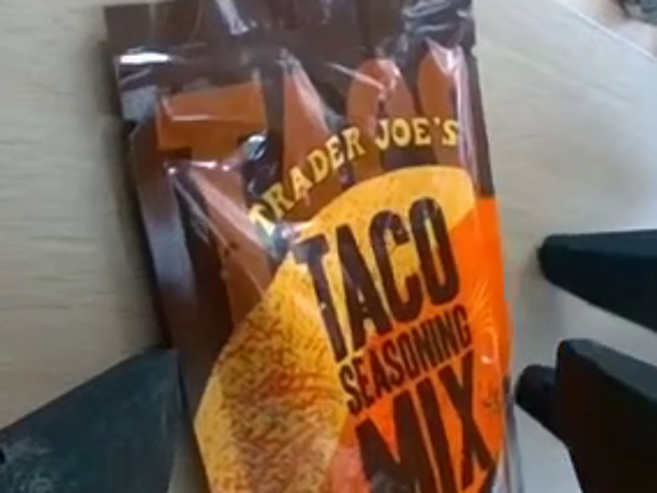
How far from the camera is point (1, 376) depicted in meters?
0.09

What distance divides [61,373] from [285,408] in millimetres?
35

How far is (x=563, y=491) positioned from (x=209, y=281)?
0.13 meters

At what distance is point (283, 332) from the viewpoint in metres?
0.11

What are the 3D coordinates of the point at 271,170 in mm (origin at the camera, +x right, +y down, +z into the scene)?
(-9, -11, 110)

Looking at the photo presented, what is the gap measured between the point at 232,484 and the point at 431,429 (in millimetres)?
39

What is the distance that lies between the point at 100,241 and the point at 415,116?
0.06 meters

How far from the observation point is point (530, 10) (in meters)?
0.16

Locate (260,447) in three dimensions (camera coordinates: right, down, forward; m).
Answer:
(-0.011, 0.031, 0.114)

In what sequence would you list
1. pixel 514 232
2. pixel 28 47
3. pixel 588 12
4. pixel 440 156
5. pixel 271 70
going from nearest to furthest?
pixel 28 47 < pixel 271 70 < pixel 440 156 < pixel 514 232 < pixel 588 12

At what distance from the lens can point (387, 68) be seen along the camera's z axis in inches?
4.87

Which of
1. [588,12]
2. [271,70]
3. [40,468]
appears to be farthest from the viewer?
[588,12]

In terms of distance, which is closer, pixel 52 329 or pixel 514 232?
pixel 52 329

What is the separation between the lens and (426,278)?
0.13m

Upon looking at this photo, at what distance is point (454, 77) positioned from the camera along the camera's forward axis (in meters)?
0.13

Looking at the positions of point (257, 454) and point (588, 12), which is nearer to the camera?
point (257, 454)

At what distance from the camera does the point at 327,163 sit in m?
0.12

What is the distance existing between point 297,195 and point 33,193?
3.9 centimetres

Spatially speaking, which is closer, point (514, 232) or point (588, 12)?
point (514, 232)

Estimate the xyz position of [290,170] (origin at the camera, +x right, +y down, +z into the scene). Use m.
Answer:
(-0.006, -0.011, 0.112)

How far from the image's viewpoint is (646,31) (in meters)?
0.51

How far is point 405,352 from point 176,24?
0.07 meters

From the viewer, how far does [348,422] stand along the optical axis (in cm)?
12.2
